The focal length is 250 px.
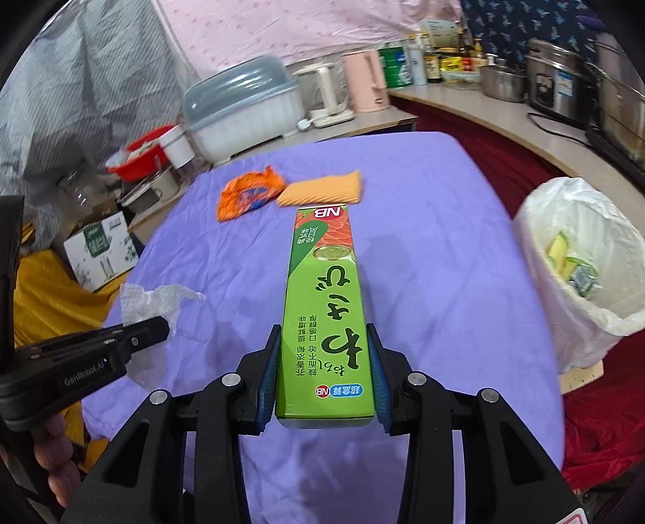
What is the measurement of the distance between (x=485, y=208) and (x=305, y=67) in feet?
2.521

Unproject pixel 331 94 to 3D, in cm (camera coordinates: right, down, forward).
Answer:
(2.2, -55.9, 65.2)

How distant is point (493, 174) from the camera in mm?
555

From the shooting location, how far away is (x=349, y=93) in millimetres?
750

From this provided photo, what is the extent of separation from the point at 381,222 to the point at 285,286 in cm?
14.8

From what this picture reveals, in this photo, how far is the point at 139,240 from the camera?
0.746 meters

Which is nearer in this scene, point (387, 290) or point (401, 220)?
point (387, 290)

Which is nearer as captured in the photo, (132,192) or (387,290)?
(387,290)

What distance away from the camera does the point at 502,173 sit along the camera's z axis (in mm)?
512

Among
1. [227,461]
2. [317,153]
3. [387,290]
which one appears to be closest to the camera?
[227,461]

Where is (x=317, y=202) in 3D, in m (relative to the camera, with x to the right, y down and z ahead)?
(-0.010, -0.105, 0.374)

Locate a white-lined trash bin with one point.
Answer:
(581, 274)

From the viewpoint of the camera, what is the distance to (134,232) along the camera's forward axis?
0.721 meters

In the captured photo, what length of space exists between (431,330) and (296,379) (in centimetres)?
16.0

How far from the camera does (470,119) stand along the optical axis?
464mm

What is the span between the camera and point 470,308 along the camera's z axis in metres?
0.212

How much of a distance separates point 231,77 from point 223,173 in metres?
0.392

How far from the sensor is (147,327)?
0.134 meters

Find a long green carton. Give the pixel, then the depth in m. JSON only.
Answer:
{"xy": [325, 306], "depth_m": 0.120}
